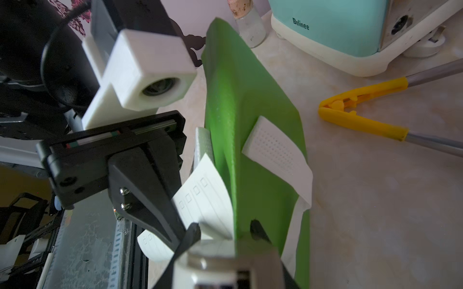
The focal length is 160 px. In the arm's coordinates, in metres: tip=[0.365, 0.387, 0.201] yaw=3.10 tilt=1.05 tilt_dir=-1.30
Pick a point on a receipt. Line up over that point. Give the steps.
Receipt: pixel (203, 200)
Spot straight below the gripper: (227, 232)
Error right in the image ≈ -0.007 m
Error up in the image ≈ 0.015 m
Image right, in the arm's axes = (cos(yaw), sin(yaw)) = (cos(3.10), sin(3.10)) = (-0.999, 0.042)
Image up, in the arm's axes = (-sin(yaw), cos(yaw)) = (-0.042, -0.999)
Move = error right × image right + error up × image up = -0.007 × (-0.999, 0.042) + 0.015 × (-0.042, -0.999) = (0.006, -0.015) m
Goal = tip + move = (0.365, 0.387) + (0.006, -0.015) = (0.371, 0.372) m
Distance to move = √(0.006² + (-0.015)²) = 0.016 m
Lined up already (within 0.02 m)? 0.016 < 0.02, so yes
